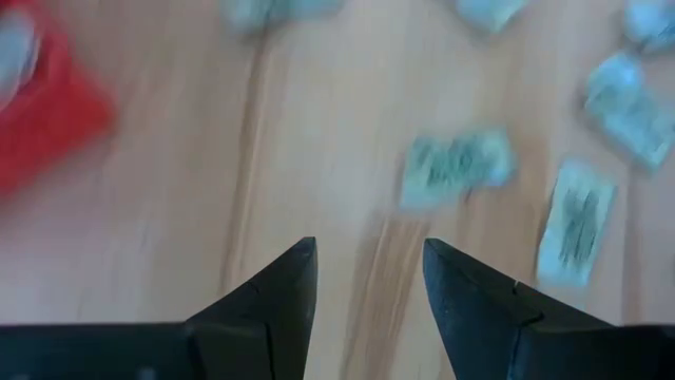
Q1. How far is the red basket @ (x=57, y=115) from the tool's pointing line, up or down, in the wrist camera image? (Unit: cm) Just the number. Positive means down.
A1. -4.0

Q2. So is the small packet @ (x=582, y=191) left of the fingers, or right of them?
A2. right

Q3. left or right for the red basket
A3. left

